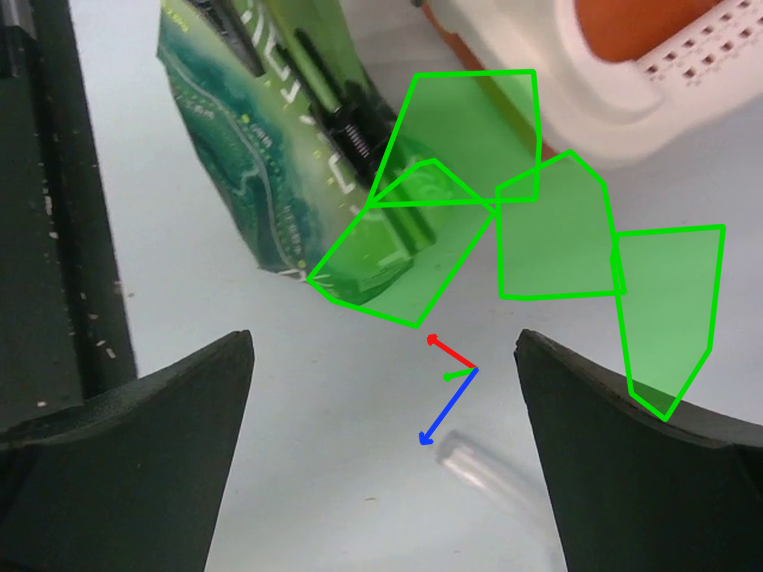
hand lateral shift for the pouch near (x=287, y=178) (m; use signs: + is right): -0.05
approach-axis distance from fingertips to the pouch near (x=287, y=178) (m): 0.11
